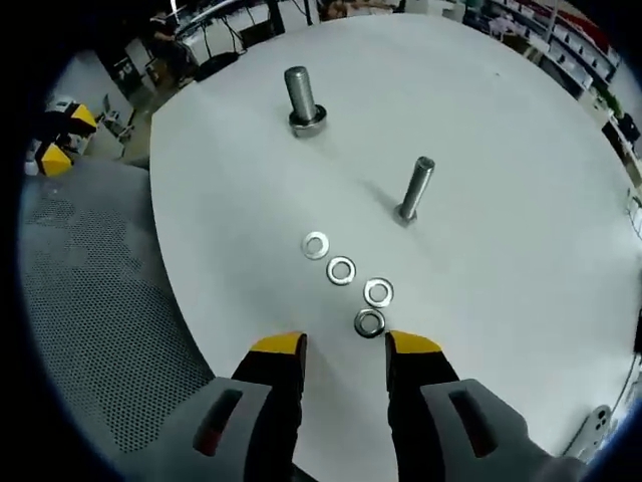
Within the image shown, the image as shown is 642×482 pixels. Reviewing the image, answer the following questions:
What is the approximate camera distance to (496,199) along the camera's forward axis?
14.5 cm

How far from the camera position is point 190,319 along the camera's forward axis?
13.4 cm

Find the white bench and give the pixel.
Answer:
[522, 201]

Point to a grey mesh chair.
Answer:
(100,321)

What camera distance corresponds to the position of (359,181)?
159 mm

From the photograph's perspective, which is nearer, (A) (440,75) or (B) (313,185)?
(B) (313,185)

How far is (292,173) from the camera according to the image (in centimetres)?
16.8

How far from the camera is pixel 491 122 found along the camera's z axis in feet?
0.58

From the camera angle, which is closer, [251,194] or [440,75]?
[251,194]

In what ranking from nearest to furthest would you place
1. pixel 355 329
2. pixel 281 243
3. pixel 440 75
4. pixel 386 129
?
pixel 355 329 → pixel 281 243 → pixel 386 129 → pixel 440 75

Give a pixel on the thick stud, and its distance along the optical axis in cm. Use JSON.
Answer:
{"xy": [301, 97], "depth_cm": 14.3}

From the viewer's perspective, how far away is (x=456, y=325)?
4.66 inches

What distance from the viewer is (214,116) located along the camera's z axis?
0.22m

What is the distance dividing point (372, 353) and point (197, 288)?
142mm

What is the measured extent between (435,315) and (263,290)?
0.12 m

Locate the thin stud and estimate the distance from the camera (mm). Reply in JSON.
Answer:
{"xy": [414, 189], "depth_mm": 110}

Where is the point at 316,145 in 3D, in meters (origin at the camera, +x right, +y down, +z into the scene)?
(-0.019, -0.086, 0.176)

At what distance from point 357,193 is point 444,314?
10.7 cm

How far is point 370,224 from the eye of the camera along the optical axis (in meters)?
0.15

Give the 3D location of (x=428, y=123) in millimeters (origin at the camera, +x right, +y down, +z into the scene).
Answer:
(93, -120, 177)

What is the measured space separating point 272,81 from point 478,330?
0.37m
